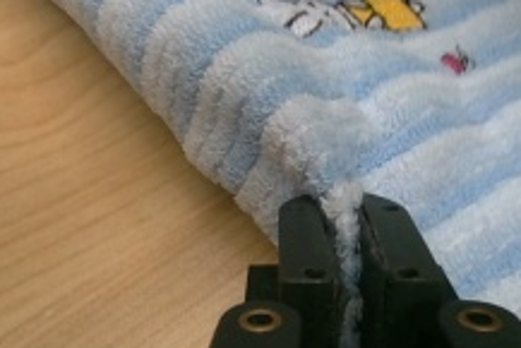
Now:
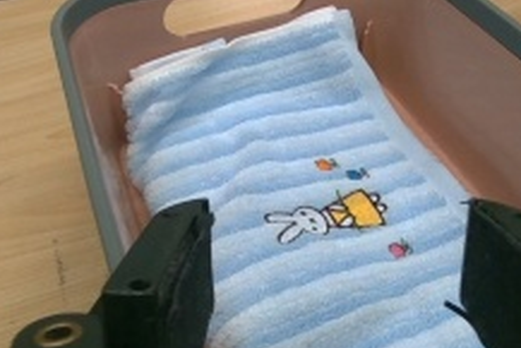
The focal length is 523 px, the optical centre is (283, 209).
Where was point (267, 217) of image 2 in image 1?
moved
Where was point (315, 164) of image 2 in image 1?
moved
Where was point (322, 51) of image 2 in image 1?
out of view
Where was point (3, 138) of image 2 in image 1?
out of view
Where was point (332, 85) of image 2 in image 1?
out of view
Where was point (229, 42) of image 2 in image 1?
out of view
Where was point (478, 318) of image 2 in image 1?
on the gripper
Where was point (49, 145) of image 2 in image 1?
out of view
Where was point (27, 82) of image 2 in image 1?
out of view
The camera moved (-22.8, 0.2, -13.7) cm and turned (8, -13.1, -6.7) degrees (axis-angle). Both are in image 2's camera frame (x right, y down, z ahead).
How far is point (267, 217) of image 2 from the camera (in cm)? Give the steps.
Same point in image 1: it moved, so can't triangulate
Estimated depth ≈ 23.9 cm
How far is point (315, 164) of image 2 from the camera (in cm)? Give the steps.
Same point in image 1: it moved, so can't triangulate
Estimated depth ≈ 26.3 cm
